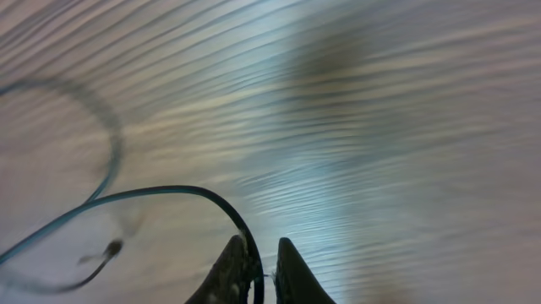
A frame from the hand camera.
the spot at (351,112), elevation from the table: 0.0 cm.
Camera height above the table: 20.4 cm.
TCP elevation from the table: 13.4 cm.
